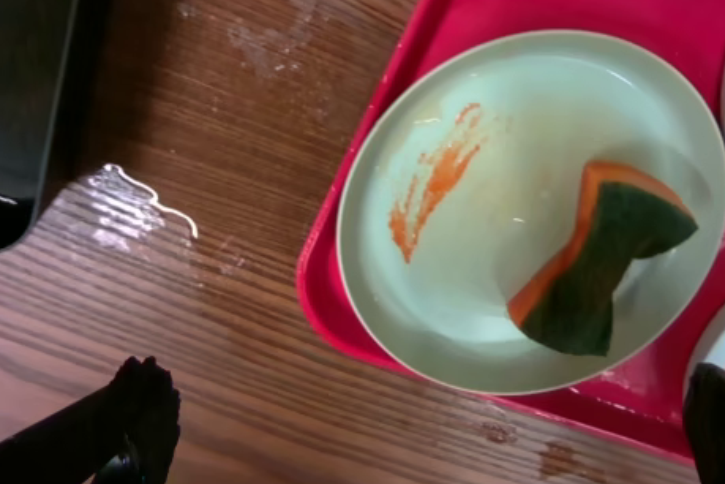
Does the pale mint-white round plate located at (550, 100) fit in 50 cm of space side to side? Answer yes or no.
Yes.
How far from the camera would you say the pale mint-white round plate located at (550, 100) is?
23.1 cm.
